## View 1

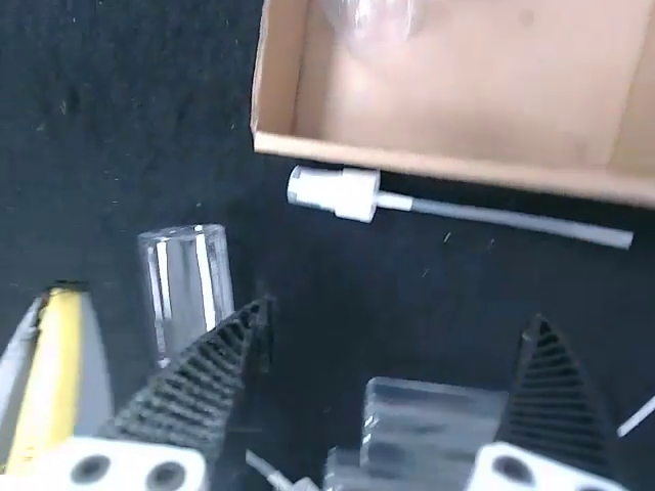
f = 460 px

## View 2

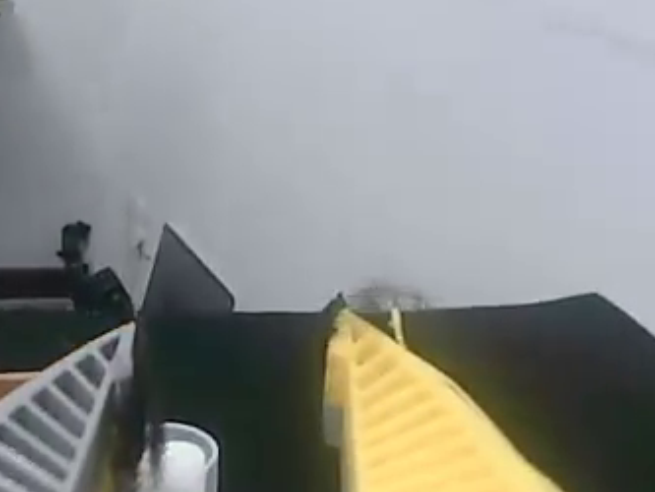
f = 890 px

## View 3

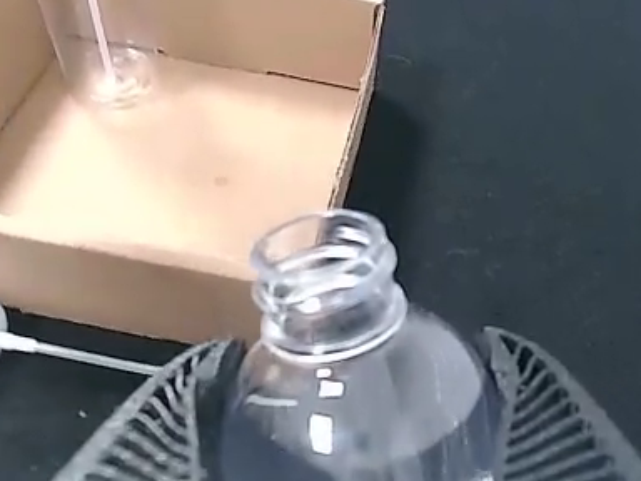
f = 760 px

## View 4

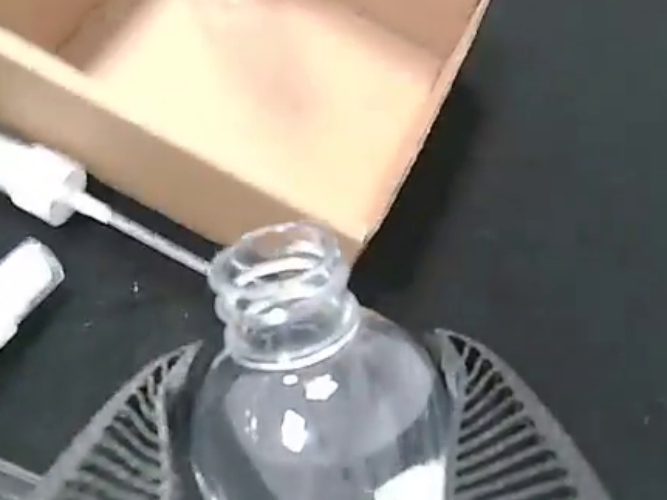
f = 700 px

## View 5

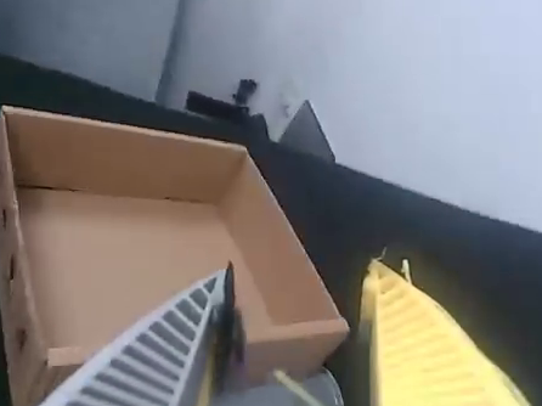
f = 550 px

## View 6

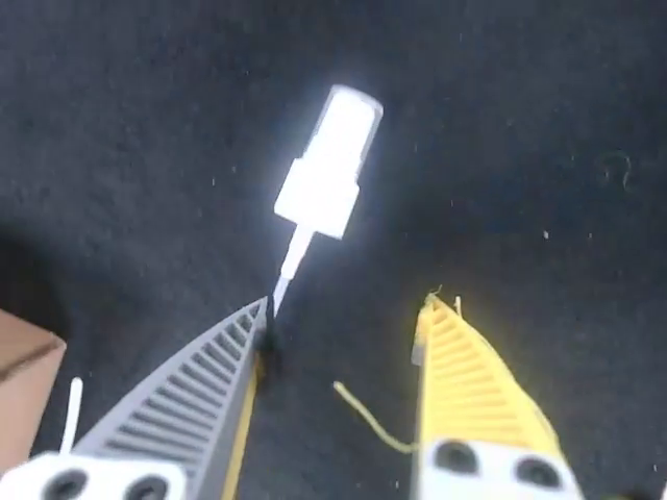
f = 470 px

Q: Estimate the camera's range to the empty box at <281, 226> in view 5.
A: From the lens, the empty box at <281, 226> in view 5 is about 37.4 centimetres away.
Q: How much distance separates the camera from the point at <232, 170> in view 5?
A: The scene depth at the point at <232, 170> in view 5 is 40.3 centimetres.
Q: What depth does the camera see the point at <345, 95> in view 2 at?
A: The point at <345, 95> in view 2 sits 123.6 centimetres from the camera.
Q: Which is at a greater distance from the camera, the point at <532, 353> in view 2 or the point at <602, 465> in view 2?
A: Of the point at <532, 353> in view 2 and the point at <602, 465> in view 2, the more remote from the camera is the point at <532, 353> in view 2.
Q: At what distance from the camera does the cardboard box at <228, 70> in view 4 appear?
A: From the lens, the cardboard box at <228, 70> in view 4 is about 32.4 centimetres away.
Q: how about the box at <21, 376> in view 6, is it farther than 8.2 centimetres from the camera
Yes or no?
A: Yes
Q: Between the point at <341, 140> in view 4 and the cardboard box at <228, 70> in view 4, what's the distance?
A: The direct distance between the point at <341, 140> in view 4 and the cardboard box at <228, 70> in view 4 works out to 6.1 centimetres.
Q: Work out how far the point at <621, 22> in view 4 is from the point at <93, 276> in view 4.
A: The vector from the point at <621, 22> in view 4 to the point at <93, 276> in view 4 has a length of 31.5 centimetres.
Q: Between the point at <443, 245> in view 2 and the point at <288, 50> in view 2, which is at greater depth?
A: Of the pair the point at <443, 245> in view 2 and the point at <288, 50> in view 2, the one farther out is the point at <288, 50> in view 2.
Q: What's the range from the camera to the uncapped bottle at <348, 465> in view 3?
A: Seen from the camera, the uncapped bottle at <348, 465> in view 3 lies at a depth of 10.4 centimetres.
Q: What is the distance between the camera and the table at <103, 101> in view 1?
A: The table at <103, 101> in view 1 sits 26.4 centimetres from the camera.
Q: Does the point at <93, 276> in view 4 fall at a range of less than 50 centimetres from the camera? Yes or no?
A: Yes
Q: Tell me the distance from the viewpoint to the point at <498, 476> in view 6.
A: Seen from the camera, the point at <498, 476> in view 6 lies at a depth of 7.3 centimetres.
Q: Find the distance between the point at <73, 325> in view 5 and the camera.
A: The distance from the camera to the point at <73, 325> in view 5 comes out to 29.3 centimetres.
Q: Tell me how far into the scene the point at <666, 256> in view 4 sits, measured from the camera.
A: From the lens, the point at <666, 256> in view 4 is about 32.7 centimetres away.
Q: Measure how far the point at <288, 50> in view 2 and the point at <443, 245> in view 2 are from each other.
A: The direct distance between the point at <288, 50> in view 2 and the point at <443, 245> in view 2 works out to 41.9 centimetres.
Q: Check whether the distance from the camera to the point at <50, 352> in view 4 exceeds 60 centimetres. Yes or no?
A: No
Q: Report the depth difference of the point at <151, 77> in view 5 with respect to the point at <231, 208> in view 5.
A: Measured from the camera, the point at <151, 77> in view 5 sits behind the point at <231, 208> in view 5 by 21.6 centimetres.
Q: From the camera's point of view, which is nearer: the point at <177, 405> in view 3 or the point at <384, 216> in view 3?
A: Between the point at <177, 405> in view 3 and the point at <384, 216> in view 3, the one closer to the camera is the point at <177, 405> in view 3.
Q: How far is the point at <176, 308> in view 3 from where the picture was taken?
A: The distance from the camera to the point at <176, 308> in view 3 is 26.0 centimetres.
